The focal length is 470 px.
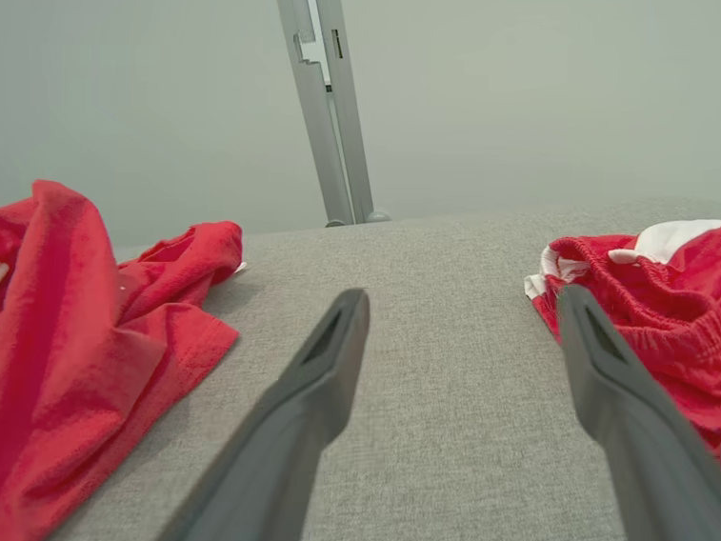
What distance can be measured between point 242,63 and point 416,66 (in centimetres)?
23.1

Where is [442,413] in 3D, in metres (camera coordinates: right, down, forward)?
(0.041, 0.071, 0.230)

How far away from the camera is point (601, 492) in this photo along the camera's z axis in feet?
0.60

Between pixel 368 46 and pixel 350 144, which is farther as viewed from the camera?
pixel 350 144

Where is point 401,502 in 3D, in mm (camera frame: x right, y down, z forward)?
(17, 98, 197)

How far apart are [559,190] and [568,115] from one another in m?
0.12

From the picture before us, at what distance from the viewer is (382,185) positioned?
0.73 m

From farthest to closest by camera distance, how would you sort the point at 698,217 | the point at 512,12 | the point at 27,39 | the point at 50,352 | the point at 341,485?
the point at 27,39
the point at 512,12
the point at 698,217
the point at 50,352
the point at 341,485

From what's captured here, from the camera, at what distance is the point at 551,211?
0.42 metres

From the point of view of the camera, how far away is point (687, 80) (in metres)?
0.59

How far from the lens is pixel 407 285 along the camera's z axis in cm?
33.0

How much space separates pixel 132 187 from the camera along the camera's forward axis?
2.487 feet

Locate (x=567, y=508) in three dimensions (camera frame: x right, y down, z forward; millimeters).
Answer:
(84, 98, 181)

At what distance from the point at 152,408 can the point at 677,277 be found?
0.29 meters

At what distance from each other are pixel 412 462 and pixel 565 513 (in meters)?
0.07

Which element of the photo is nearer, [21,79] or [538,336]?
[538,336]

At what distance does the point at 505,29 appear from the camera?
59.2 centimetres

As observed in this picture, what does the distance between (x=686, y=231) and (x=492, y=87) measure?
0.44m

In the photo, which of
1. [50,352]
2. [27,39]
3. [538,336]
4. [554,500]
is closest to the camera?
[554,500]

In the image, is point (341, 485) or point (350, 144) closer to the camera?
point (341, 485)

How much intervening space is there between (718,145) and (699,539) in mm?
795

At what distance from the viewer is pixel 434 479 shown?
0.20 metres

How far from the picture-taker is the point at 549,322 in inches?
10.46
